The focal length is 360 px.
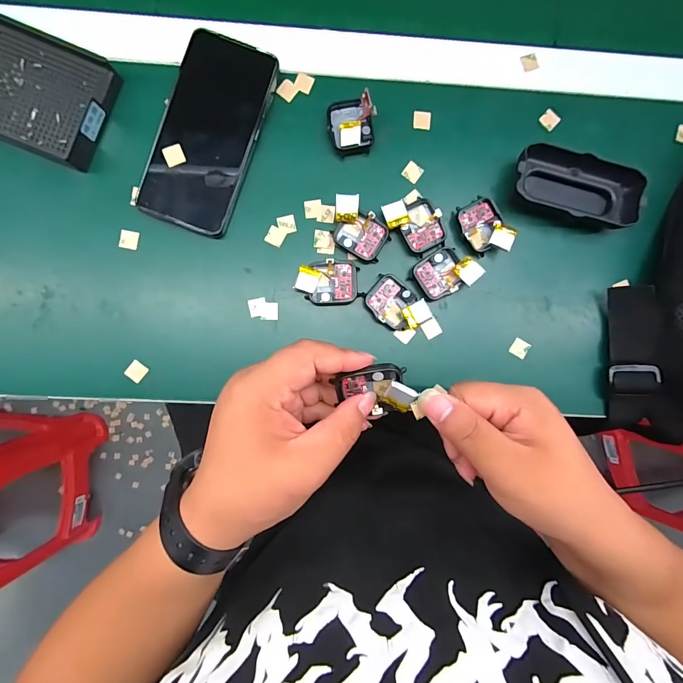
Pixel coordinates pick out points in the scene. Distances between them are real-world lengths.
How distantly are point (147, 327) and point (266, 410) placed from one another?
0.616 ft

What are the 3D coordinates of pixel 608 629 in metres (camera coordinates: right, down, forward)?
(0.157, 0.170, 0.212)

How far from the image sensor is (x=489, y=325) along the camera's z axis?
0.33 meters

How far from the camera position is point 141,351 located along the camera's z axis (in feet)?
1.05

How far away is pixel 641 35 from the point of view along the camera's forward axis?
3.727ft

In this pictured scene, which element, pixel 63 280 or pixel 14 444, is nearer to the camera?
pixel 63 280

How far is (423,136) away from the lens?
0.33 metres

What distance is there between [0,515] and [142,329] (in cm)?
113.7

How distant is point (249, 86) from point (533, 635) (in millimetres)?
440

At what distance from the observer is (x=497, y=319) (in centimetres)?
32.9

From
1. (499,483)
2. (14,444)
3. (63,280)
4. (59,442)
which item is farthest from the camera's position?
(59,442)

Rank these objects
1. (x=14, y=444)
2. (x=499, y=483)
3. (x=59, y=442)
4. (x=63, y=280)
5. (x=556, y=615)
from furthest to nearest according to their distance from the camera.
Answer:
(x=59, y=442), (x=14, y=444), (x=63, y=280), (x=556, y=615), (x=499, y=483)

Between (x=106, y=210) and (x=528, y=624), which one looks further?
(x=106, y=210)

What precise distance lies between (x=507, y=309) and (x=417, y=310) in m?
0.09

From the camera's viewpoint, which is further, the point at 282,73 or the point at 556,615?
the point at 282,73

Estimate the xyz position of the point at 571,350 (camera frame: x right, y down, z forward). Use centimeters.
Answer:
(21.4, 0.8, 33.4)

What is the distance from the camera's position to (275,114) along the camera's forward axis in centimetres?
32.4

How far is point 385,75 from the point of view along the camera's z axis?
0.33 metres

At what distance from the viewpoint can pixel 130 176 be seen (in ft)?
1.05

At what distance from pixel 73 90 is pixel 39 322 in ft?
0.65

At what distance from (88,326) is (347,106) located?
299mm

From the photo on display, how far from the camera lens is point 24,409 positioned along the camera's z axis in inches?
40.10

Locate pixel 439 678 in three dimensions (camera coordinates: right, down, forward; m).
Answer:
(0.050, 0.172, 0.183)
